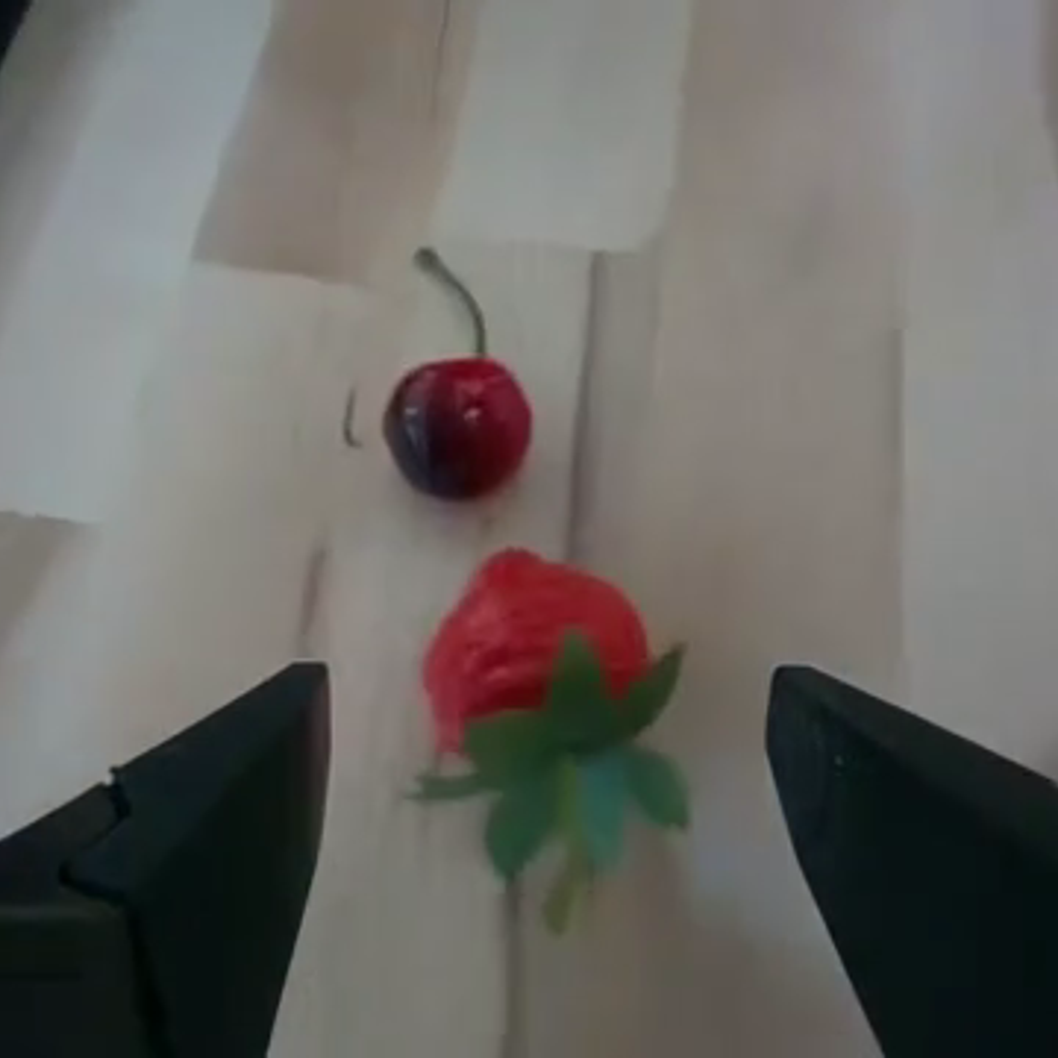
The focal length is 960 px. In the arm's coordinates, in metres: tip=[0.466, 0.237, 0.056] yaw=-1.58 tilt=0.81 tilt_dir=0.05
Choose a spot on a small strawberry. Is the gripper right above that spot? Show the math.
Small strawberry: at (548, 686)
Where the gripper would land: (553, 732)
Error right in the picture: about 0.000 m
Error up in the picture: about 0.005 m
Picture right, in the arm's axes = (cos(yaw), sin(yaw)) = (cos(-1.58), sin(-1.58)) = (-0.009, -1.000)
Picture up, in the arm's axes = (-sin(yaw), cos(yaw)) = (1.000, -0.009)
Move = error right * picture right + error up * picture up = 0.000 * (-0.009, -1.000) + 0.005 * (1.000, -0.009) = (0.005, 0.000) m
New position = tip + move = (0.466, 0.237) + (0.005, 0.000) = (0.471, 0.237) m
Length of the move = sqrt(0.005^2 + 0.000^2) = 0.005 m
Lined up (within 0.02 m)? 0.005 < 0.02, so yes
